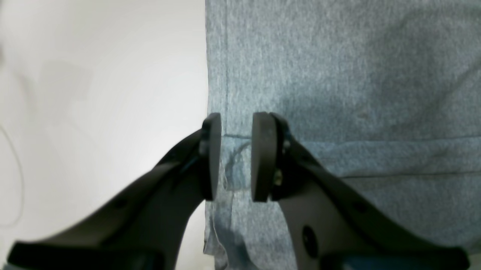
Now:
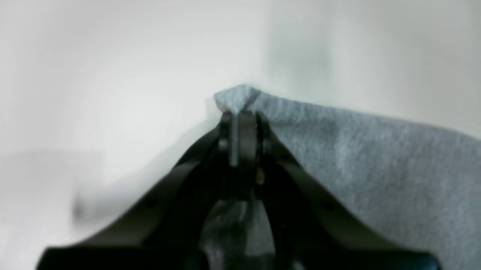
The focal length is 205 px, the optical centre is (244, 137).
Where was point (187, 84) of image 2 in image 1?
out of view
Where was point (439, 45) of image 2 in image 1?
out of view
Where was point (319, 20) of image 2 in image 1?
out of view
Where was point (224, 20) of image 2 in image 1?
out of view
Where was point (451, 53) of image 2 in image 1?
out of view
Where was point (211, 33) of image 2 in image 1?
out of view
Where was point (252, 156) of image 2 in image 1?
moved
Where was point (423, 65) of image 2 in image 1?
out of view
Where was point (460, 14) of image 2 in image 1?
out of view
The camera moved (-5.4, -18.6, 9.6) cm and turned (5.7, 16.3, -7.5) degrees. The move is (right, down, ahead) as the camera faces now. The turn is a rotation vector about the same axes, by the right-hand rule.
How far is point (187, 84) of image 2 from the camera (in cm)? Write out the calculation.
Match in image 1: out of view, so can't triangulate
Estimated depth ~ 13.6 cm
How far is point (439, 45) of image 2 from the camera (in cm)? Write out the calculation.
Match in image 1: out of view, so can't triangulate
Estimated depth ~ 18.7 cm
